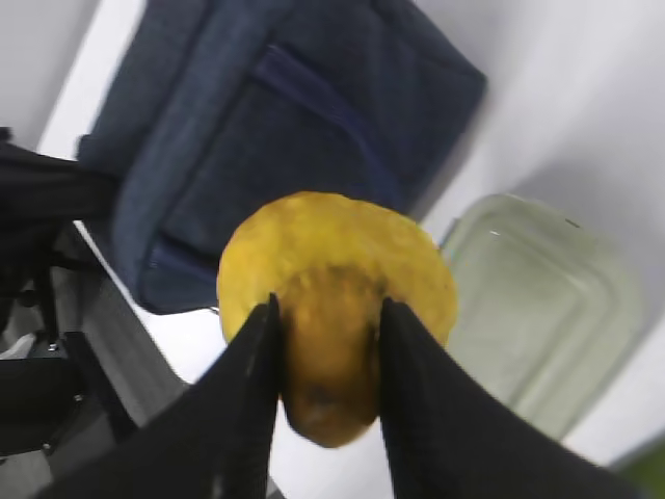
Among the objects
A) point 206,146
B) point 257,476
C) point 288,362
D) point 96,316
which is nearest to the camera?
point 257,476

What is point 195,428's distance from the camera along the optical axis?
7.0 cm

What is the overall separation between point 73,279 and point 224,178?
2.020 metres

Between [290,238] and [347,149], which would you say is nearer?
[290,238]

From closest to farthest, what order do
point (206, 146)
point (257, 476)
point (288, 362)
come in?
point (257, 476) < point (288, 362) < point (206, 146)

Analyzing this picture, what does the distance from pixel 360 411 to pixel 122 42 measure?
0.674m

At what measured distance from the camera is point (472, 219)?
12.37 inches

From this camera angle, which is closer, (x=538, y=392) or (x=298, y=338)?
(x=298, y=338)

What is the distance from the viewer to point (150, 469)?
6.0cm

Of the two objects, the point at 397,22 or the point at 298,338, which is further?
the point at 397,22

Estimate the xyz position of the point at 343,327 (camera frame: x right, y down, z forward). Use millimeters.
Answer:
(2, 21, 112)

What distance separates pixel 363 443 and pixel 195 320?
0.715 feet

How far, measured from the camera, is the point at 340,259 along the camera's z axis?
127mm

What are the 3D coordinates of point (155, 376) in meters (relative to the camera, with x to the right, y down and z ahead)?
(-0.623, 0.508, 1.779)

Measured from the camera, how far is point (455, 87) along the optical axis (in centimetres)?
32.0

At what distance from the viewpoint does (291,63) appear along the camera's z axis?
0.246 meters

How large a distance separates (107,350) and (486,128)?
1.946 metres

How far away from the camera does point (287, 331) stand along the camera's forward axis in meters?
0.112

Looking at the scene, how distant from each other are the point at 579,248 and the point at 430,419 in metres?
0.220

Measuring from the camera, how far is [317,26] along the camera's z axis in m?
0.243

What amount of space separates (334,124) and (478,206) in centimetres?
10.9

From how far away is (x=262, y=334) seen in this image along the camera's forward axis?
3.88 inches

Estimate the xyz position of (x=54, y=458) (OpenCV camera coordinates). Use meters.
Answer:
(-0.321, 0.261, 0.587)
